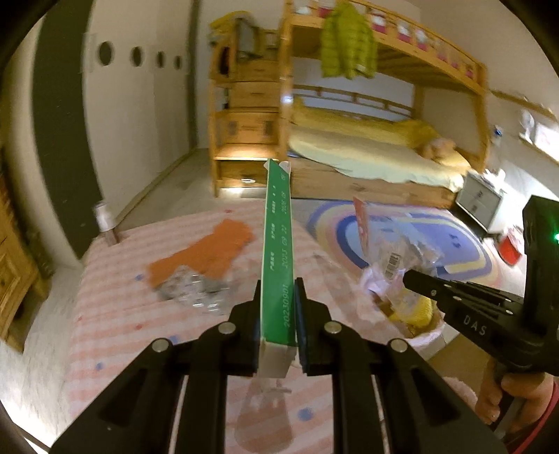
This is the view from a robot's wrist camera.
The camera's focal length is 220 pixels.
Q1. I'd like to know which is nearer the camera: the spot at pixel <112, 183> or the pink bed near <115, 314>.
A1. the pink bed near <115, 314>

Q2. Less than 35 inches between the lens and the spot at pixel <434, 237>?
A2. no

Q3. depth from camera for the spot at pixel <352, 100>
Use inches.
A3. 85.5 inches

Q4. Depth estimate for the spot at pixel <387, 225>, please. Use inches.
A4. 48.3 inches

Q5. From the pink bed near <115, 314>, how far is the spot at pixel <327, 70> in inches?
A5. 59.4 inches

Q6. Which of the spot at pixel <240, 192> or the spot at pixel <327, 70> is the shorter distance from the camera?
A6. the spot at pixel <327, 70>

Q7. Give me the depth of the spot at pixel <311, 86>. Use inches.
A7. 82.5 inches

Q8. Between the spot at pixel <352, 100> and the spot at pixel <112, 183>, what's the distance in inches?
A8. 104.2 inches

